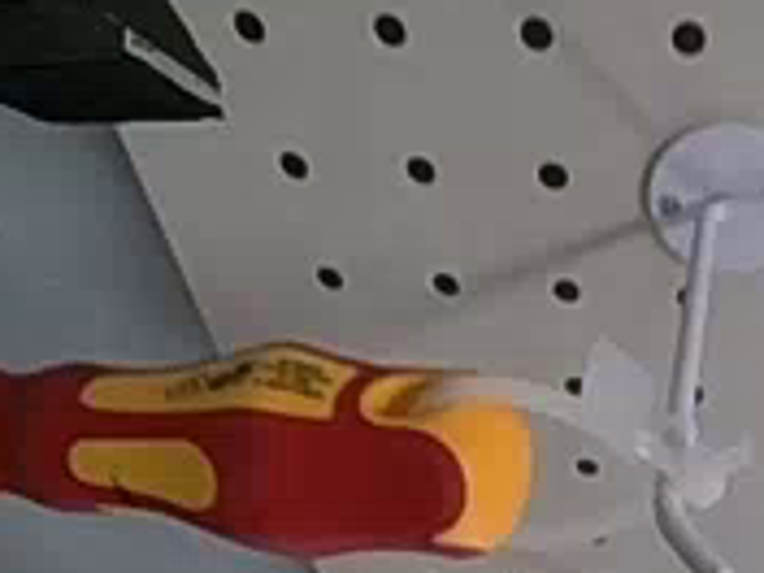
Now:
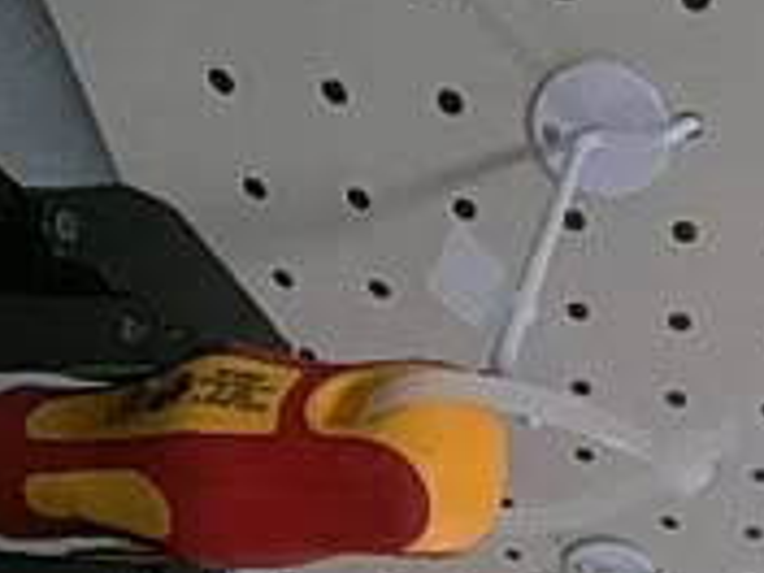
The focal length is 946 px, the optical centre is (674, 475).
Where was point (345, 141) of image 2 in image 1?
[431, 223]
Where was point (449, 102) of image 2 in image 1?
[551, 176]
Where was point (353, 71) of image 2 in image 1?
[443, 149]
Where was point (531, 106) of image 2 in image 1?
[648, 176]
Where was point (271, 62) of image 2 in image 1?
[349, 143]
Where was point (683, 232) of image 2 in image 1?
out of view
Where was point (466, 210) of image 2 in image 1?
[569, 293]
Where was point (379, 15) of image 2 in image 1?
[474, 84]
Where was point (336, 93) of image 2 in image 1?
[423, 172]
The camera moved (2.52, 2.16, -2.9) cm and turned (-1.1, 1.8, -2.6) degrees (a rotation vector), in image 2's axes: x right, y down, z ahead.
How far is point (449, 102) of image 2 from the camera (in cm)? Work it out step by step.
Match in image 1: (551, 176)
Lens distortion: small
With the camera's turn undone = (551, 176) rotated by (1.1, -1.8, 2.6) degrees = (534, 149)
Parallax in x = 534 − 449 = 85 px
Pixels from centre = 534 − 674 = -140 px
Depth = (focal length × move right − pixels from centre × move ahead) / parallax = (946 × 2.52 − (-140) × (-2.9)) / 85 = (2383.92 − 406) / 85 = 1977.92 / 85 = 23.3 cm
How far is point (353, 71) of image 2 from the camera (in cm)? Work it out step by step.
Match in image 1: (443, 149)
Lens distortion: small
With the camera's turn undone = (443, 149) rotated by (1.1, -1.8, 2.6) degrees = (425, 115)
Parallax in x = 425 − 353 = 72 px
Pixels from centre = 425 − 674 = -249 px
Depth = (focal length × move right − pixels from centre × move ahead) / parallax = (946 × 2.52 − (-249) × (-2.9)) / 72 = (2383.92 − 722.1) / 72 = 1661.82 / 72 = 23.1 cm
